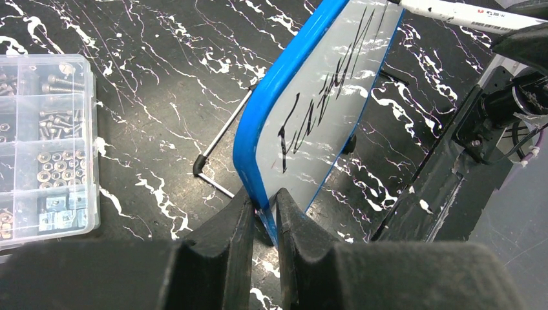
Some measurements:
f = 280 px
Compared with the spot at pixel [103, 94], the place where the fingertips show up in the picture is lower.
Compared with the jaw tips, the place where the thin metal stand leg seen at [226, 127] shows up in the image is higher.
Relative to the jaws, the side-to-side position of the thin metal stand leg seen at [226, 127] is 5.5 cm left.
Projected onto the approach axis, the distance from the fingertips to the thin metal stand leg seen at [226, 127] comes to 19.2 cm.
